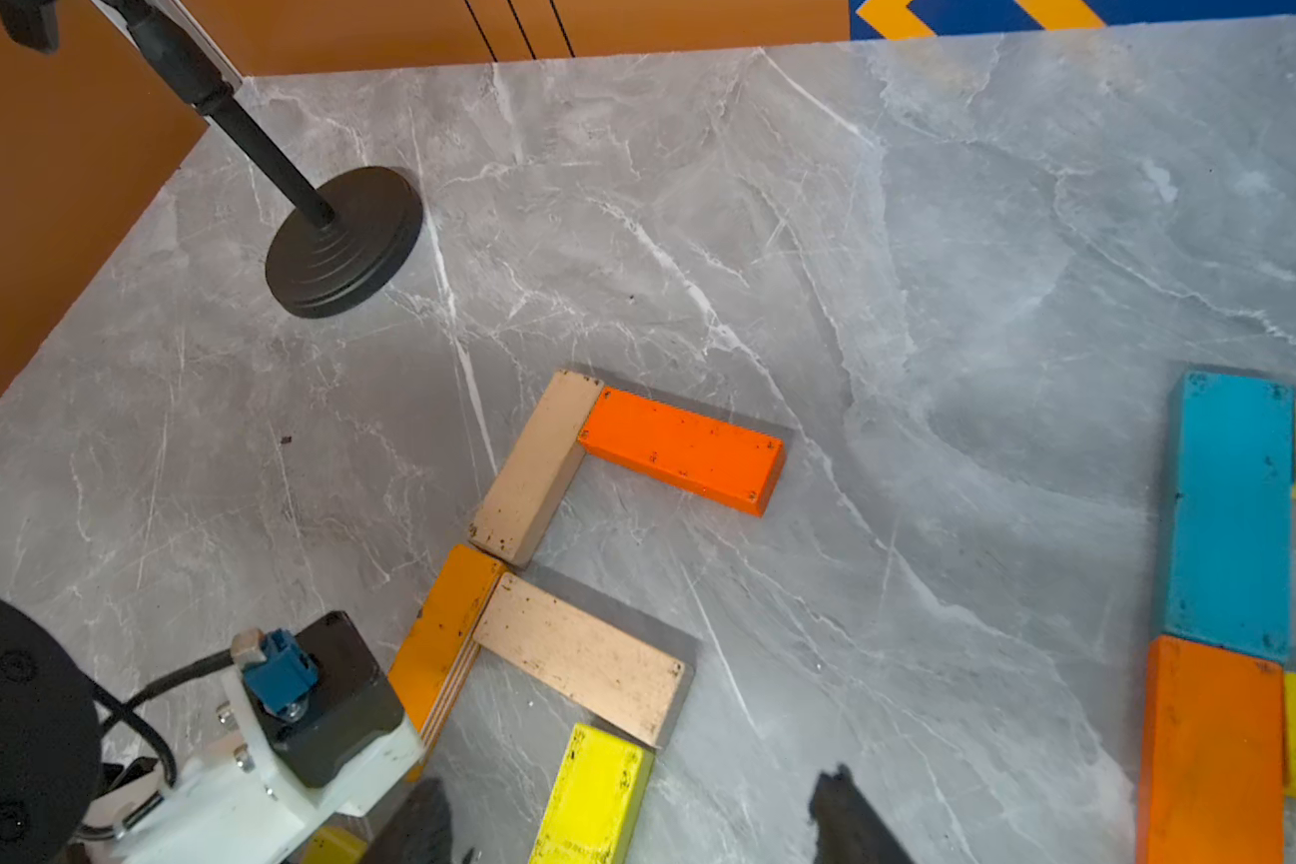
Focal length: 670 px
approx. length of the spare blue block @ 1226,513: 8.9 cm.
